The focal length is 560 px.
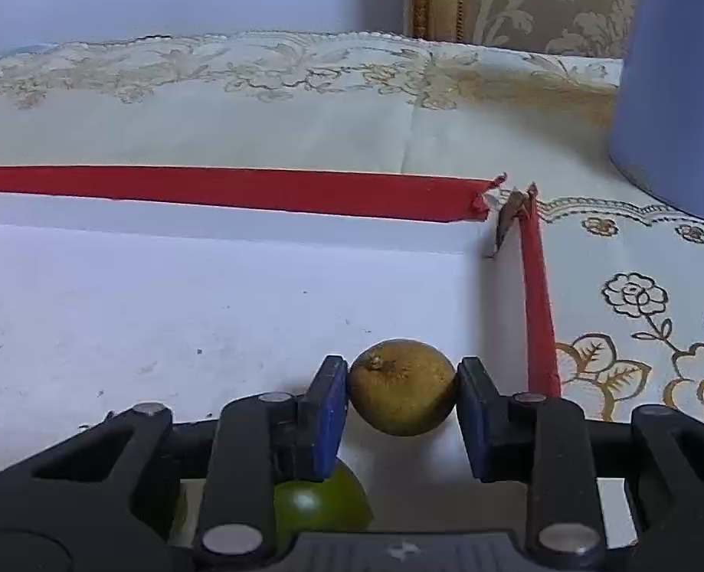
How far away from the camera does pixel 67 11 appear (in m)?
0.79

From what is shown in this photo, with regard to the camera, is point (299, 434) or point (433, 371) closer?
point (299, 434)

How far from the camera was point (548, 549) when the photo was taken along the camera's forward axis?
5.5 centimetres

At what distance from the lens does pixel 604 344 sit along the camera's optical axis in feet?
0.66

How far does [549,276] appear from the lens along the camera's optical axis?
0.23 meters

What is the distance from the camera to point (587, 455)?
7.4cm

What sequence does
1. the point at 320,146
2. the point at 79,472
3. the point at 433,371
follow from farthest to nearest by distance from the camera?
1. the point at 320,146
2. the point at 433,371
3. the point at 79,472

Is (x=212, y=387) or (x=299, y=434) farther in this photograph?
(x=212, y=387)

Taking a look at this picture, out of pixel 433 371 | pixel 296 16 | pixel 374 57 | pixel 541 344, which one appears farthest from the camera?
pixel 296 16

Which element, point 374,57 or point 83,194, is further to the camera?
point 374,57

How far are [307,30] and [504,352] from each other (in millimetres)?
758

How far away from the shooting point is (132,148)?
34.6 centimetres

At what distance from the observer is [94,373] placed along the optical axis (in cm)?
19.7

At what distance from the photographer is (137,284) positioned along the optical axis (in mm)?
233

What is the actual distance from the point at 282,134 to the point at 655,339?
24.9 centimetres

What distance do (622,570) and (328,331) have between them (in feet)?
0.54

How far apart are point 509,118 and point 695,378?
0.23 m

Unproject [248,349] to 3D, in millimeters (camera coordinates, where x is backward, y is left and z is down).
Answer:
(-206, 38, 23)

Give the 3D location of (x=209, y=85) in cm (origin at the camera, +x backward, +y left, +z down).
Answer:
(-42.3, 11.4, -15.5)

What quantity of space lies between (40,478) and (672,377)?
0.20 metres

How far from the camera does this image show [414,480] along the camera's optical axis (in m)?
0.16

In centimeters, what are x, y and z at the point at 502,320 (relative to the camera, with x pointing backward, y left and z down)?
(-19.9, -5.3, 1.3)

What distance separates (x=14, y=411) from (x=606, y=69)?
0.50 metres
